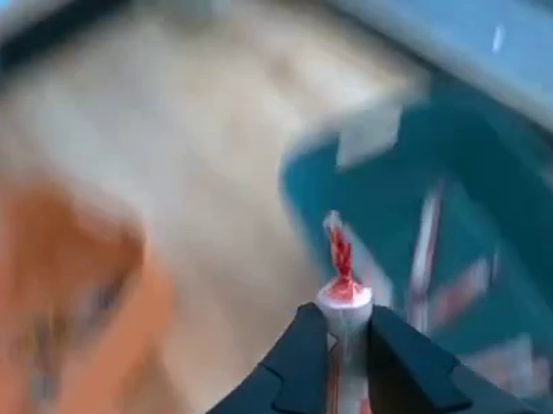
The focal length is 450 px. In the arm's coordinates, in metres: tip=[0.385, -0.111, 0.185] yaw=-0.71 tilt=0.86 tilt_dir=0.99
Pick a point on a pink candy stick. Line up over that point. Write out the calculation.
Pink candy stick: at (338, 299)
Where the gripper would land: (350, 326)
Gap right in the picture ~ -0.001 m
Gap up in the picture ~ 0.002 m
Picture right, in the arm's axes = (cos(yaw), sin(yaw)) = (cos(-0.71), sin(-0.71)) = (0.758, -0.652)
Picture up, in the arm's axes = (-sin(yaw), cos(yaw)) = (0.652, 0.758)
Move = gap right * picture right + gap up * picture up = -0.001 * (0.758, -0.652) + 0.002 * (0.652, 0.758) = (0.001, 0.002) m
New position = tip + move = (0.385, -0.111) + (0.001, 0.002) = (0.386, -0.109) m
Distance to move = sqrt(0.001**2 + 0.002**2) = 0.002 m
Lined up before moving (within 0.02 m)? 0.002 < 0.02, so yes
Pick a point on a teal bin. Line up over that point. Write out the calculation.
Teal bin: at (485, 263)
Where the gripper would land: (350, 326)
Gap right in the picture ~ 0.087 m
Gap up in the picture ~ 0.105 m
Picture right, in the arm's axes = (cos(yaw), sin(yaw)) = (cos(-0.71), sin(-0.71)) = (0.758, -0.652)
Picture up, in the arm's axes = (-sin(yaw), cos(yaw)) = (0.652, 0.758)
Move = gap right * picture right + gap up * picture up = 0.087 * (0.758, -0.652) + 0.105 * (0.652, 0.758) = (0.134, 0.023) m
New position = tip + move = (0.385, -0.111) + (0.134, 0.023) = (0.519, -0.088) m
Distance to move = sqrt(0.134**2 + 0.023**2) = 0.136 m
Lined up before moving (within 0.02 m)? 0.136 >= 0.02, so no
